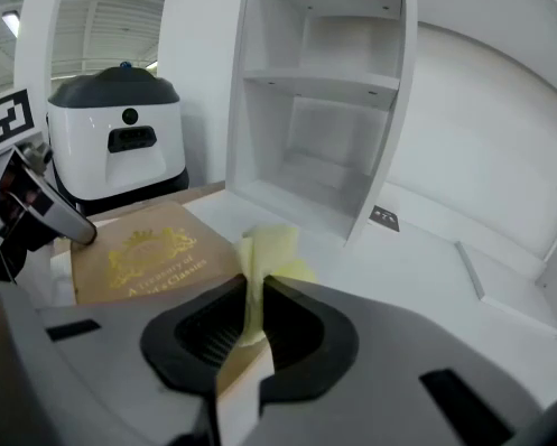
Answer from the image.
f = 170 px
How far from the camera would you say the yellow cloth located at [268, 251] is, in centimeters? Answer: Looks like 10.9 cm.
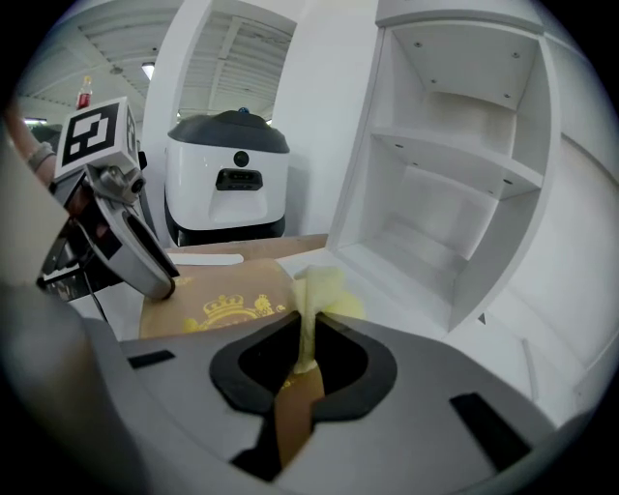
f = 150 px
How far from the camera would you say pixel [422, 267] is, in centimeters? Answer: Looks like 31.4 cm.
